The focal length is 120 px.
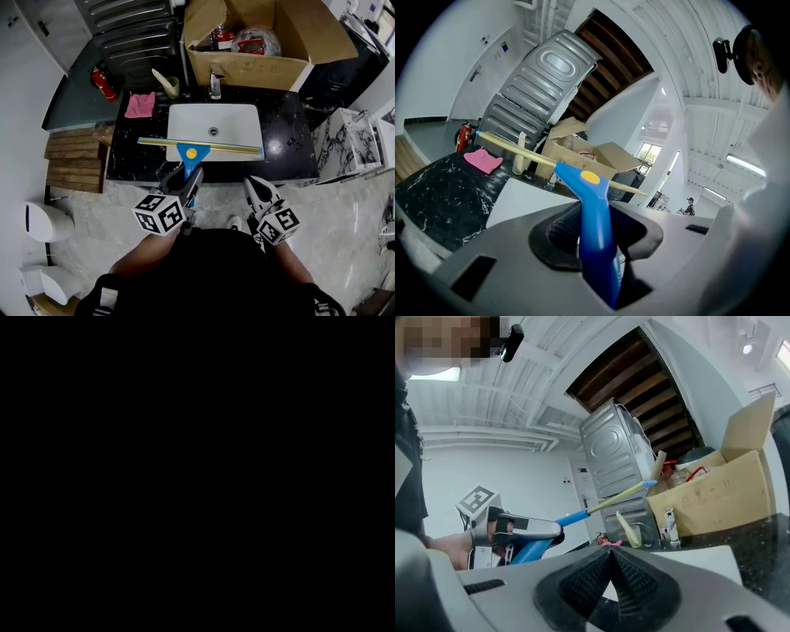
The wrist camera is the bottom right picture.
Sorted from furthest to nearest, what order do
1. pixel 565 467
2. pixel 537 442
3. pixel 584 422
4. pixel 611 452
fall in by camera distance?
1. pixel 565 467
2. pixel 537 442
3. pixel 584 422
4. pixel 611 452

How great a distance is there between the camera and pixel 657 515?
52.2 cm

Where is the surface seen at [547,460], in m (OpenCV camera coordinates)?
(-0.971, -0.301, 2.605)

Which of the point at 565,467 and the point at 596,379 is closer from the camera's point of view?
the point at 596,379

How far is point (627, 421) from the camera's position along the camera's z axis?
102.4cm

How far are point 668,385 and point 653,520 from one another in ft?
5.83

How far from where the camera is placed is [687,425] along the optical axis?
1.59 m

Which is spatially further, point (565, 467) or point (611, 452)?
point (565, 467)

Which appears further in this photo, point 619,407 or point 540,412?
point 540,412

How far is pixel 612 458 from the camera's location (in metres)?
1.01

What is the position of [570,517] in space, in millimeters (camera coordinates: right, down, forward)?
(-42, 80, 217)

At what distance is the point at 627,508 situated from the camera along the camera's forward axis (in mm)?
905

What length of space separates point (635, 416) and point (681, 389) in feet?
2.98

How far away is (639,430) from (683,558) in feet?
3.82

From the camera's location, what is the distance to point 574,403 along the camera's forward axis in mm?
1779

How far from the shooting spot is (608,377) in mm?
1449

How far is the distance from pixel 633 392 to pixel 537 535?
1.95 m

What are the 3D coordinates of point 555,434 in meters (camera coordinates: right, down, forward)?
(-0.754, -0.797, 2.428)

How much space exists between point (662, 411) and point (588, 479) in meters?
2.29

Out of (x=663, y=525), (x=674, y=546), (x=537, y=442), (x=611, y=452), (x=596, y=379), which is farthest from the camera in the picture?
(x=537, y=442)

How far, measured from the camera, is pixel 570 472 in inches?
114.73

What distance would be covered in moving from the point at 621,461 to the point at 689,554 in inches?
30.19

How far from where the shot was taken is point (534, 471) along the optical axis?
2.32 m
